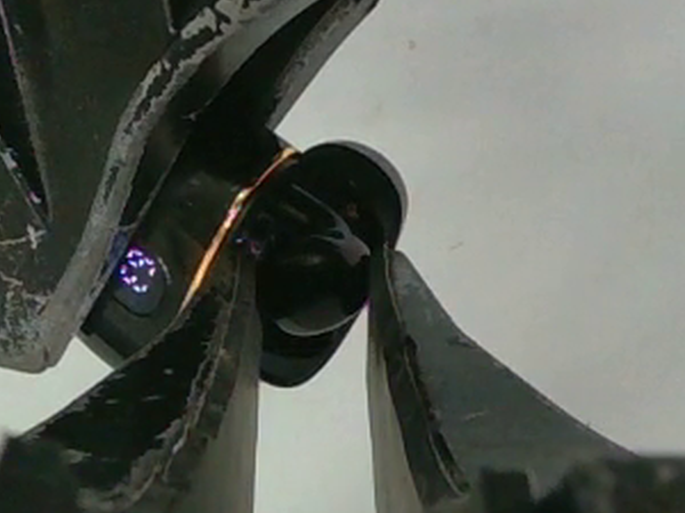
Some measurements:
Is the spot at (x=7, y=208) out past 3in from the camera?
yes
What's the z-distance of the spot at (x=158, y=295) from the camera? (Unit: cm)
It's 15.4cm away.
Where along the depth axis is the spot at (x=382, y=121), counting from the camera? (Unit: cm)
46.6cm or so.
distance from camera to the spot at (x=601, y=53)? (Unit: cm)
The spot at (x=601, y=53) sits about 56.2cm away.
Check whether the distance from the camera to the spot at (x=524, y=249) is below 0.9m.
yes
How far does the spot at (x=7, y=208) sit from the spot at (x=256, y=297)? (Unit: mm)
About 45mm apart.
